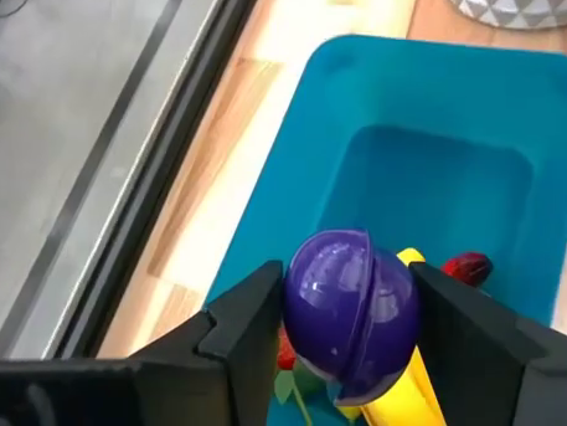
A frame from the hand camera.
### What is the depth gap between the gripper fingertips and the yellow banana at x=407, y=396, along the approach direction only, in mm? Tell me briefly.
The yellow banana at x=407, y=396: 31 mm.

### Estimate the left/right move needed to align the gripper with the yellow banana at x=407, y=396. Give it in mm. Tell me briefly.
Around 30 mm right.

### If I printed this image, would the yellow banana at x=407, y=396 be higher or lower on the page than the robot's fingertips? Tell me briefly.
The yellow banana at x=407, y=396 is lower in the image.

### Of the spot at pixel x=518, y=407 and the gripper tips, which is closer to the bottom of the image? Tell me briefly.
The spot at pixel x=518, y=407 is nearer the bottom of the image than the gripper tips.

